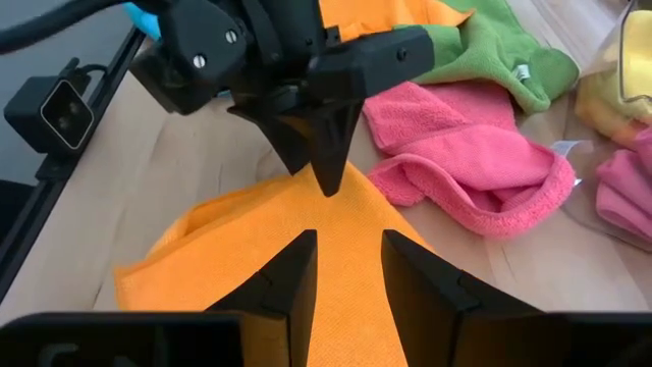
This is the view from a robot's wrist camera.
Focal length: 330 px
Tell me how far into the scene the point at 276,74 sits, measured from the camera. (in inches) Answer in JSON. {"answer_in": 7.4}
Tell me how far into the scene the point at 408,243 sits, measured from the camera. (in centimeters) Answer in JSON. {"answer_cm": 9.4}
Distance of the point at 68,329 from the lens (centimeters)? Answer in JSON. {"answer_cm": 3.4}
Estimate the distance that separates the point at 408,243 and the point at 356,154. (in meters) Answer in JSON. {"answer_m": 0.213}
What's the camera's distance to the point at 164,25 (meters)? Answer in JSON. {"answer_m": 0.137}
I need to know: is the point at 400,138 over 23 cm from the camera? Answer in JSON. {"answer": true}
